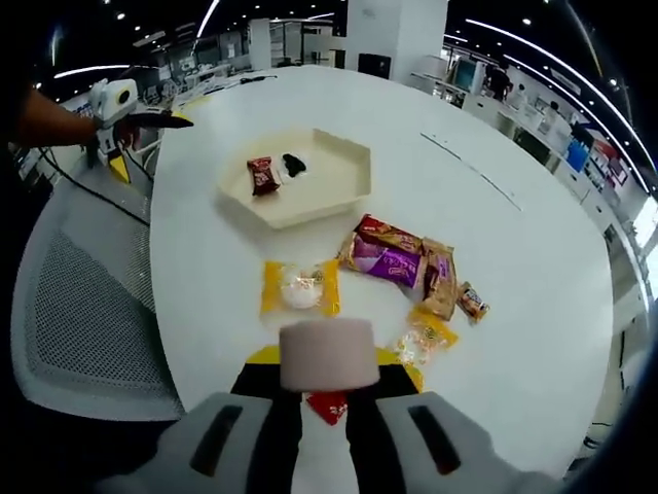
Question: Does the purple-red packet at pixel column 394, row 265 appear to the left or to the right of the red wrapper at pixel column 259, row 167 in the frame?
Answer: right

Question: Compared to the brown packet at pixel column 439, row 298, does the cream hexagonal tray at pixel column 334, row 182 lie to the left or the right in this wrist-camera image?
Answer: left

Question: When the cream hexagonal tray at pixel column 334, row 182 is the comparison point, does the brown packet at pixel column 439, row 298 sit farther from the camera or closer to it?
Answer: closer

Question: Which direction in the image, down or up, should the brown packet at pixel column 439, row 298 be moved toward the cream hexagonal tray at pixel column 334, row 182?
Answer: up

